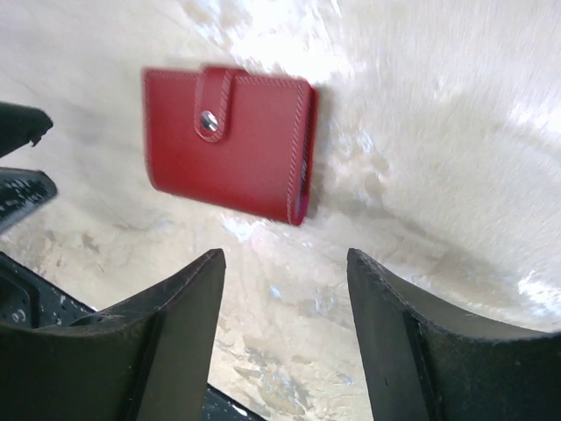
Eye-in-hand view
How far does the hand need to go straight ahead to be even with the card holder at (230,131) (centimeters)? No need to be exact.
It's 7 centimeters.
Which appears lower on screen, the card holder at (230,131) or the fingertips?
The fingertips are lower in the picture.
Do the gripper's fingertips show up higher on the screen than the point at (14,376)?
Yes.
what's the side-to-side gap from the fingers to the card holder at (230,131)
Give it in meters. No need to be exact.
Around 0.03 meters left.
